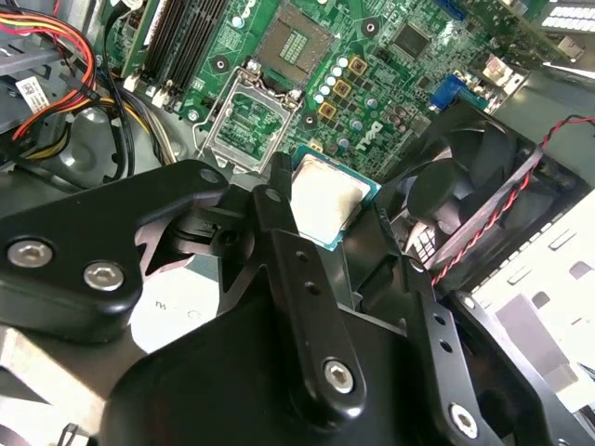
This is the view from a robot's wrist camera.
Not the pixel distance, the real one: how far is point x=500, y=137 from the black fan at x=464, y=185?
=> 2.7 cm.
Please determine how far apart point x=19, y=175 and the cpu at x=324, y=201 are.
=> 27.5 cm.
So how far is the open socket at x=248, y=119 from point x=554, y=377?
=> 29.0 cm.
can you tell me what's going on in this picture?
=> a black robotic gripper is working inside an open desktop computer, above a green motherboard with a fan and some coloured wires nearby.
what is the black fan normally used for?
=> cooling the computer
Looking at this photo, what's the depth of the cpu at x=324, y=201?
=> 15.1 cm.
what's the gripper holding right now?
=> a cpu
